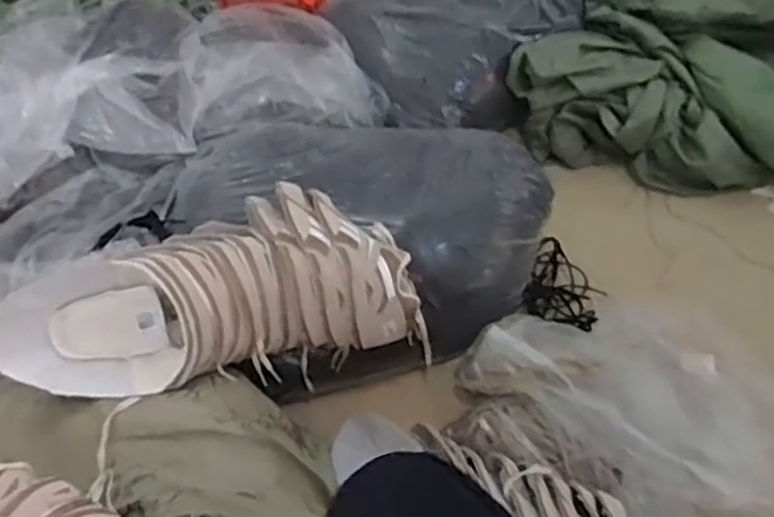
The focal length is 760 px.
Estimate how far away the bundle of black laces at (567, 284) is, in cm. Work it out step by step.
Edge pixels: (555, 237), (529, 315)
True size ≈ 12.7 cm
Apparent size = √((555 - 529)² + (315 - 237)²) = 82 px
Depth = focal length × true size / apparent size = 760 × 12.7 / 82 = 117.7 cm
